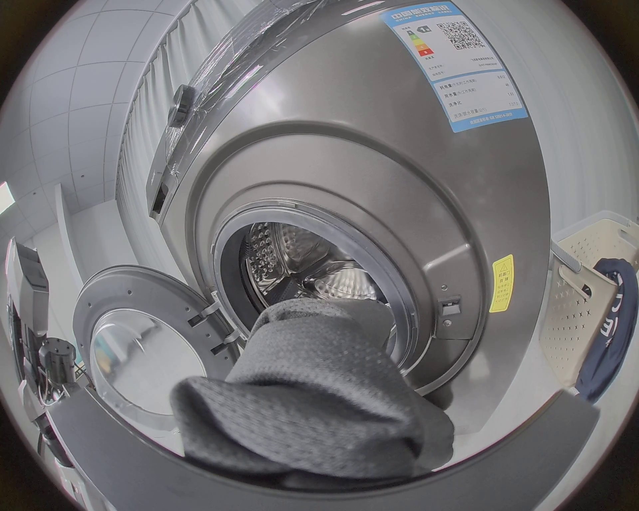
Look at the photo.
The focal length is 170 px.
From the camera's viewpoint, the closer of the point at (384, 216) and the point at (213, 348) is the point at (384, 216).
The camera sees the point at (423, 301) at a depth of 0.143 m.
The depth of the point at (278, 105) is 0.114 m.
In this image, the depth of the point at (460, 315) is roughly 0.131 m.
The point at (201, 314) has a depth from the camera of 0.292 m.
